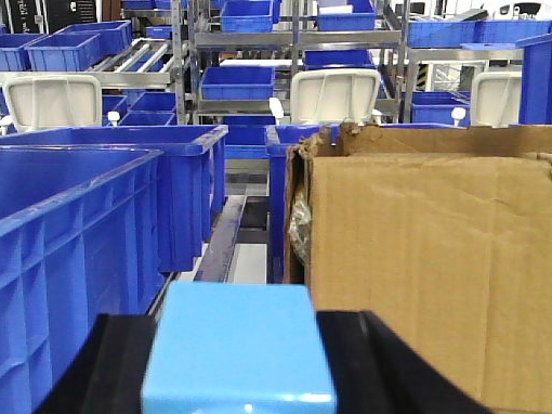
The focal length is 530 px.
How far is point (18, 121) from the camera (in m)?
2.414
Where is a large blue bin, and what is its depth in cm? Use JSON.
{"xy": [192, 164], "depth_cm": 68.0}
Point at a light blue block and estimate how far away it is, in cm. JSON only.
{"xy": [239, 401], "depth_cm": 8.0}
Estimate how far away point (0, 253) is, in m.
0.269
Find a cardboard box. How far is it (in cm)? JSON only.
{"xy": [442, 231], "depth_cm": 32.7}
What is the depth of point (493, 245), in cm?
32.2
